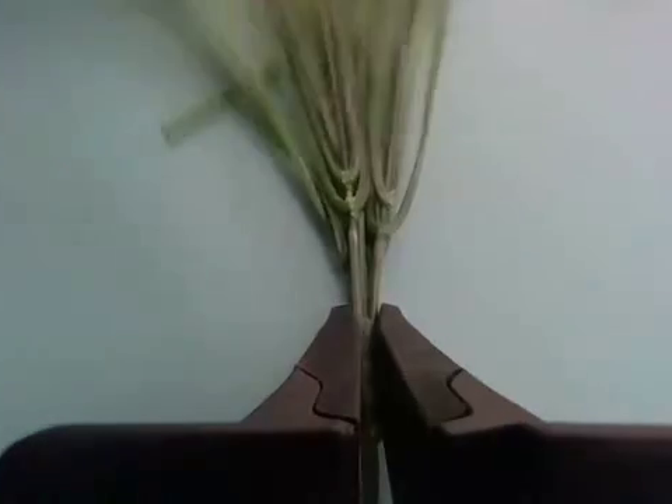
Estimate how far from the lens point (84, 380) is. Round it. approximately 0.10 m
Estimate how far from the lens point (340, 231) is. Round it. approximately 0.11 m
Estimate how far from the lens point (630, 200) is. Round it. approximately 0.13 m
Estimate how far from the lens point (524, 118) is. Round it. approximately 0.13 m
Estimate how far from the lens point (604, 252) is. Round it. approximately 0.12 m
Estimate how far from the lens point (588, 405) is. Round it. approximately 0.11 m
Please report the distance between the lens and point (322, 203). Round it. approximately 0.11 m
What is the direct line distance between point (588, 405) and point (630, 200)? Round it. approximately 0.06 m
